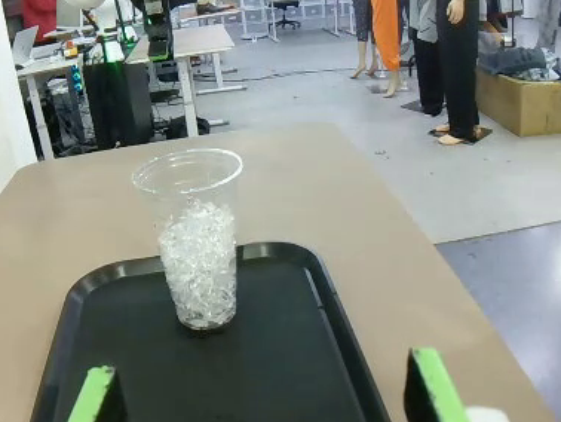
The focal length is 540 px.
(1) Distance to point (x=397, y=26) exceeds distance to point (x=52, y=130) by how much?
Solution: 0.74 m
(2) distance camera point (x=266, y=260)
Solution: 0.56 m
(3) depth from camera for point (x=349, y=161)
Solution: 0.79 m
